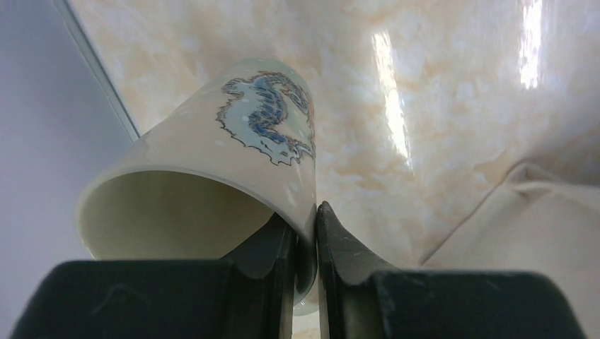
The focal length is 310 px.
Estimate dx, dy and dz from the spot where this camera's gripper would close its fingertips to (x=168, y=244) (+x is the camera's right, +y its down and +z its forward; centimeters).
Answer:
(-6.7, 1.7, 0.1)

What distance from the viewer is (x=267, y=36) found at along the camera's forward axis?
246 millimetres

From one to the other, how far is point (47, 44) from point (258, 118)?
27.4 cm

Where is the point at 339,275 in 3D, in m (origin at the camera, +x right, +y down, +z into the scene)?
(0.007, 0.022, 0.064)

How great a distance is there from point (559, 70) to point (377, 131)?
5.54 inches

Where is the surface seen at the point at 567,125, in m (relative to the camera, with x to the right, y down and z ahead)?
(0.213, -0.036, 0.245)

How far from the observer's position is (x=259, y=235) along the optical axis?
0.10m

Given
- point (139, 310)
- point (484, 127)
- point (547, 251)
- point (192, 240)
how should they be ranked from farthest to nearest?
1. point (484, 127)
2. point (547, 251)
3. point (192, 240)
4. point (139, 310)

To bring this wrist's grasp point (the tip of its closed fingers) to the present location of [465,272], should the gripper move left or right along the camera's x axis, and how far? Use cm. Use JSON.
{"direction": "right", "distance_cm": 1.8}

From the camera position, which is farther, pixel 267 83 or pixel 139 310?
pixel 267 83

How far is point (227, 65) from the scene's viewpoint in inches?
10.29

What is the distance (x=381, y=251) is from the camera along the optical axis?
33.2 centimetres

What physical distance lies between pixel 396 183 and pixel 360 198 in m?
0.04

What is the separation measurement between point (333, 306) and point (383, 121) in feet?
0.73

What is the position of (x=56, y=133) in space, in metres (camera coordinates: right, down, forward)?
(-0.229, -0.034, 0.279)

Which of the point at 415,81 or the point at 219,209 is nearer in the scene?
the point at 219,209

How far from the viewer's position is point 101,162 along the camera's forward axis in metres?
0.32

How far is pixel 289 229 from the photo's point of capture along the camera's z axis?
0.10 meters

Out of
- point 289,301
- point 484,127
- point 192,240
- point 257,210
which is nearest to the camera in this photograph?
point 289,301

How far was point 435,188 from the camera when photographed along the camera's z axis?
0.29 m

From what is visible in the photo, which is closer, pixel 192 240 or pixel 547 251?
pixel 192 240

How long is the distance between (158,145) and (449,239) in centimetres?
29.4

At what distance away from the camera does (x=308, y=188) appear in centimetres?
12.3

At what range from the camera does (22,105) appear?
25.7 centimetres

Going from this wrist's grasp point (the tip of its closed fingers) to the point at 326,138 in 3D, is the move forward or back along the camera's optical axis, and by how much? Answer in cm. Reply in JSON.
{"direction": "forward", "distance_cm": 13.1}

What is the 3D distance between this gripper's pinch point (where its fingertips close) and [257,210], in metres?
0.04

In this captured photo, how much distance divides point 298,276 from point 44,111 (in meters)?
0.29
